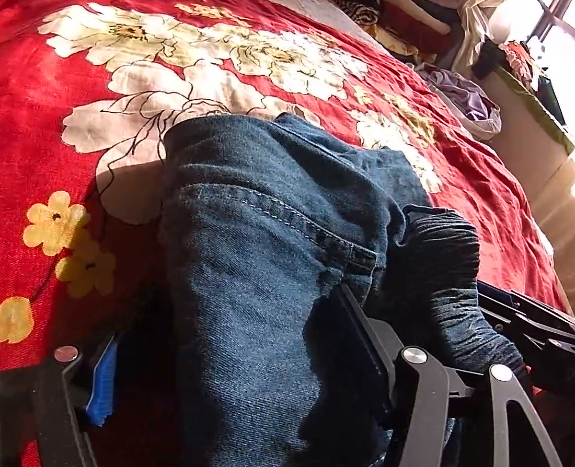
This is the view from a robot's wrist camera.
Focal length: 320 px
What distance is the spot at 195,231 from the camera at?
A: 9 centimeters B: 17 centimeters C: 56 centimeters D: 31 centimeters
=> A
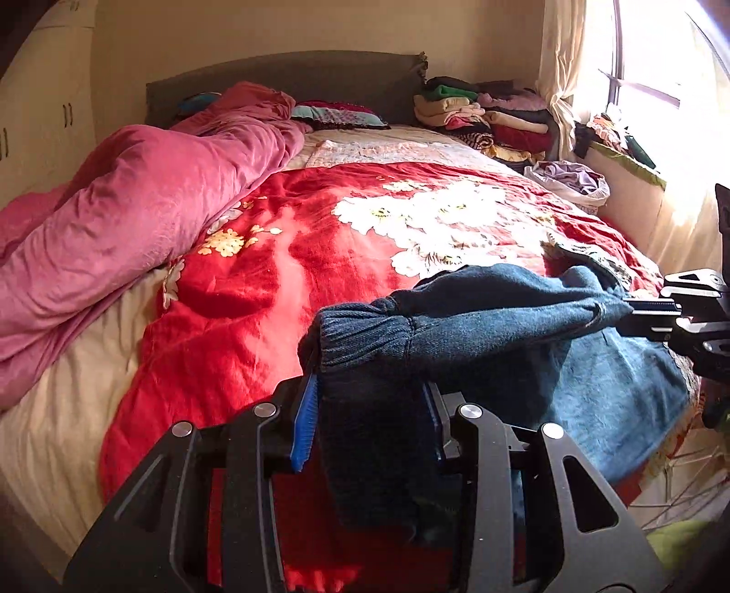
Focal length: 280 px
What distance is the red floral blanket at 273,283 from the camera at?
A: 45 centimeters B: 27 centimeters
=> B
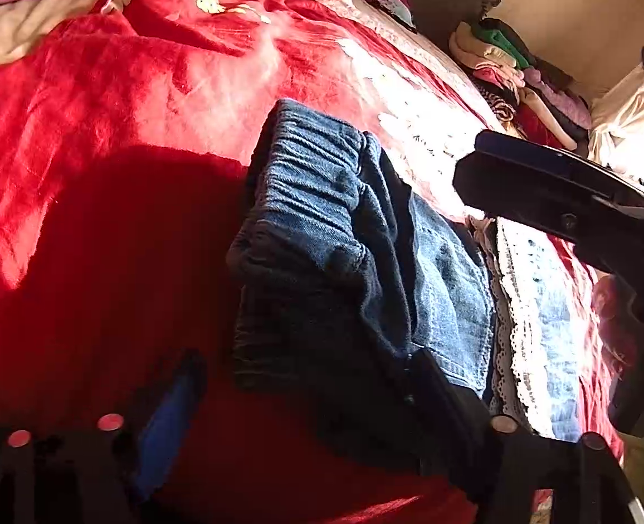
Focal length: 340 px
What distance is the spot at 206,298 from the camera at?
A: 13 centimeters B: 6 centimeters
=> A
